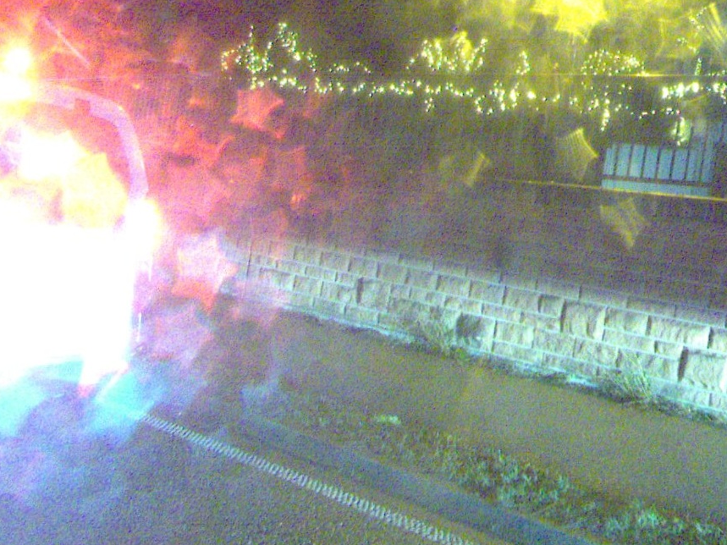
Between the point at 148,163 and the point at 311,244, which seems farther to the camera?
the point at 311,244

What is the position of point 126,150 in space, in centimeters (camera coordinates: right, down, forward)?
(-124, -64, 471)

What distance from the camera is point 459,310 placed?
26.3ft

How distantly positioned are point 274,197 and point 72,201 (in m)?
5.42

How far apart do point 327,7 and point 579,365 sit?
16.8m

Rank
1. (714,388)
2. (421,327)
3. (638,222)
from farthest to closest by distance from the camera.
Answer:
(421,327)
(638,222)
(714,388)

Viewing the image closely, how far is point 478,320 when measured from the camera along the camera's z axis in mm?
7802

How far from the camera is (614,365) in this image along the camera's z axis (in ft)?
22.6

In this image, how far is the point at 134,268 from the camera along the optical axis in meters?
4.72

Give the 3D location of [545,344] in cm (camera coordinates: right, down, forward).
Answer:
(163, 63, 735)

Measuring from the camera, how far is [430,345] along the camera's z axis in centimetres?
812

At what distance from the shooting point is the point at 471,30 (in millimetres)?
20782

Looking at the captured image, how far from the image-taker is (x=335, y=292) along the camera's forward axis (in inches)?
355

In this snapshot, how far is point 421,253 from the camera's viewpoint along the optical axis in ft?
27.3

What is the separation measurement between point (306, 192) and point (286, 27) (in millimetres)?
13396

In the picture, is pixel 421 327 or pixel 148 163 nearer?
pixel 148 163

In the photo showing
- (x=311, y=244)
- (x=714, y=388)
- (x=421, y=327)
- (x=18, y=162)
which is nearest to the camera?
(x=18, y=162)

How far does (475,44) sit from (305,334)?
13234 millimetres

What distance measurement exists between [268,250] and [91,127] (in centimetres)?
524

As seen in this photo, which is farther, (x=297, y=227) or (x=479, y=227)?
(x=297, y=227)

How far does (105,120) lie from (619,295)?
433 centimetres

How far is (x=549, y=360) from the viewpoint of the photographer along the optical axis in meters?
7.32

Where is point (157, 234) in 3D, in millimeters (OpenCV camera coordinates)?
(-1092, -202, 4779)
